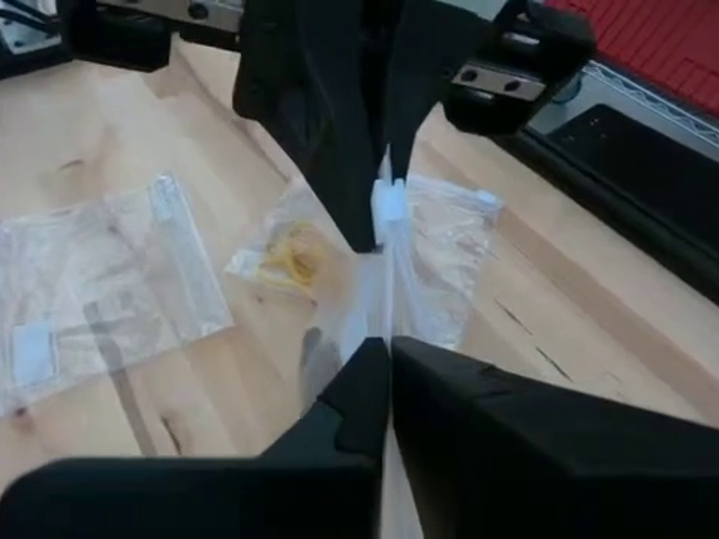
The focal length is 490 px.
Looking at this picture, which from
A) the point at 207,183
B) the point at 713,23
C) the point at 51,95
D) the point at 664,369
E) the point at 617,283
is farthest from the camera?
the point at 713,23

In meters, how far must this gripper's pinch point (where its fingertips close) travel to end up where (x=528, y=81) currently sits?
0.142

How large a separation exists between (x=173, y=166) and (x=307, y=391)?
0.235 m

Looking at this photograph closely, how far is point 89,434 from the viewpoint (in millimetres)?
261

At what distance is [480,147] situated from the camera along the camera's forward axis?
435 mm

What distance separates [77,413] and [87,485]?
0.918 feet

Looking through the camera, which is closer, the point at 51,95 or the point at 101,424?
the point at 101,424

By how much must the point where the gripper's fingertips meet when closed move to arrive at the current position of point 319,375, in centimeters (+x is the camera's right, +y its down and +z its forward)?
(-3.0, 4.4, 18.1)

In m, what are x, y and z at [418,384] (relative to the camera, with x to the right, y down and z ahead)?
(0.010, 0.020, 0.084)

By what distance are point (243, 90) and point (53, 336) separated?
22.8 cm

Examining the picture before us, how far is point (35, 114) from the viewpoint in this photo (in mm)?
443

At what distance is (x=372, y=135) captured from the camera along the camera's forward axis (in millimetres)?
143

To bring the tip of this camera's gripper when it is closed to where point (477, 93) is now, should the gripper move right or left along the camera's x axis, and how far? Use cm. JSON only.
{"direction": "right", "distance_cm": 4.6}

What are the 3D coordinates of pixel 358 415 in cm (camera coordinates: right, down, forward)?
(0.0, 2.1, 7.0)

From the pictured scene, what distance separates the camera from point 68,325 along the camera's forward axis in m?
0.303

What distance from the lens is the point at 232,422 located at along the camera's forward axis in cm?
27.0

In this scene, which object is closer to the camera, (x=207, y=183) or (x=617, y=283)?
(x=617, y=283)

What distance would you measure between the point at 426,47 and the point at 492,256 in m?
0.226

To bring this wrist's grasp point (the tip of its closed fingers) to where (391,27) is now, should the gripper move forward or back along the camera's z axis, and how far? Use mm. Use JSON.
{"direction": "forward", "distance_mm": 39}

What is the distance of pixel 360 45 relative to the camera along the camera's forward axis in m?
0.145

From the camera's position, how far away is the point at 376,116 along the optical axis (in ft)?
0.477

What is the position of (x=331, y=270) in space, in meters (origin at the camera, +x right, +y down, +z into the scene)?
(-0.020, 0.001, 0.340)

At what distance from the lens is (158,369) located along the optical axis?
287mm

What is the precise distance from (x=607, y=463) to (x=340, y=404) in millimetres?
38

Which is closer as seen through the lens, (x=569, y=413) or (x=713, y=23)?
(x=569, y=413)

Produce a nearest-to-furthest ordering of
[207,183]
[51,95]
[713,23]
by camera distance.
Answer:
[207,183] < [51,95] < [713,23]

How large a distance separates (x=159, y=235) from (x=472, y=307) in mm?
231
